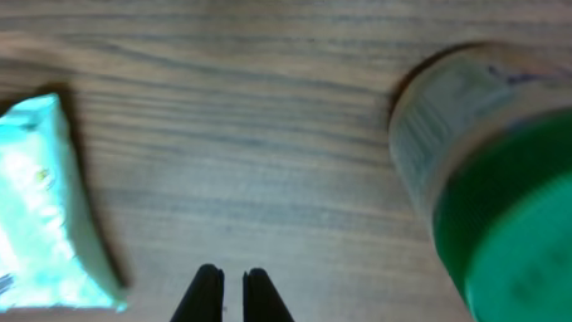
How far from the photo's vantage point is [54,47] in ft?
0.503

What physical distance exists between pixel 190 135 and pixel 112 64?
4.4 cm

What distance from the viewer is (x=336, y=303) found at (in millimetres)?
232

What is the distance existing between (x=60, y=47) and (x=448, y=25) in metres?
0.151

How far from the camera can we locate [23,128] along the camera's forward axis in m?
0.145

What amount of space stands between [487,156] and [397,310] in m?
0.148

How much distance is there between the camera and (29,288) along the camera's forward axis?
199 mm

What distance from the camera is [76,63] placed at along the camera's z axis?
157 millimetres

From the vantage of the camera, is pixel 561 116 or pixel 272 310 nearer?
pixel 272 310

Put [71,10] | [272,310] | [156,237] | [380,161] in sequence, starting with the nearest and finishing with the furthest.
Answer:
[272,310]
[71,10]
[380,161]
[156,237]

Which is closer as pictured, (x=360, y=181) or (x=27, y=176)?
(x=27, y=176)

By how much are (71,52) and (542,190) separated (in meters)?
0.163

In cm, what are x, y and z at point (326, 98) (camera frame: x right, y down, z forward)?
(1.6, -2.6, 17.0)

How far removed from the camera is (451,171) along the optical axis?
120mm

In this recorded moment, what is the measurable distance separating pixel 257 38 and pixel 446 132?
76 millimetres

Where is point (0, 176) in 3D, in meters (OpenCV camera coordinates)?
(-0.113, 0.006, 0.151)

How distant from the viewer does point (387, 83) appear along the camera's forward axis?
0.547 feet

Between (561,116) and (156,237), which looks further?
(156,237)

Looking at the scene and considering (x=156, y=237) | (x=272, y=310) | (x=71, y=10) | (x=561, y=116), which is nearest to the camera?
(x=272, y=310)

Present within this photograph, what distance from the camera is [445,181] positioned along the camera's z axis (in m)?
0.122

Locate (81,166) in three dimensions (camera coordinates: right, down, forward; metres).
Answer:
(-0.096, 0.003, 0.183)

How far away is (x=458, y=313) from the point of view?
0.237m
